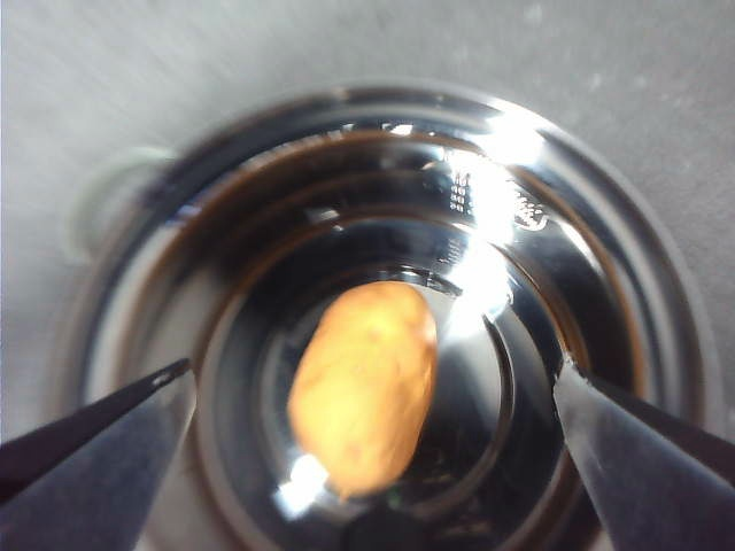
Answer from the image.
Prompt: Relative to the gripper's current aim, how far over and up or down is the potato? (Unit: mm) Format: JSON Positive means right and down.
Response: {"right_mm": -5, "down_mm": 41}

Prompt: Suppose you drive the end effector forward by 29 mm. Would you still come up short of the potato? Format: JSON
Response: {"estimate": true}

